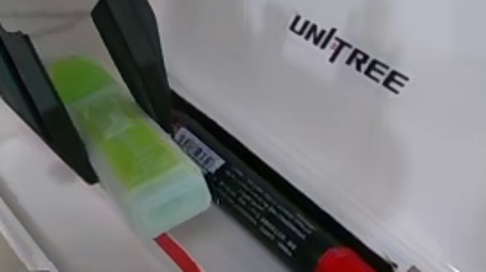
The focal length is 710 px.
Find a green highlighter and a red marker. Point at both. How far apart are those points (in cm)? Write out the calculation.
Green highlighter: pixel (148, 175), depth ≈ 20.3 cm
Red marker: pixel (330, 267), depth ≈ 21.9 cm
Offset across the image ≈ 6.1 cm
Depth offset = 21.9 - 20.3 = 1.6 cm
Total distance = √(offset across the image² + depth offset²) = √(6.1² + 1.6²) = 6.3 cm
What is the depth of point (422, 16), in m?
0.214
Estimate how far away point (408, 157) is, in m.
0.222
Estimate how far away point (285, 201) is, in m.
0.239
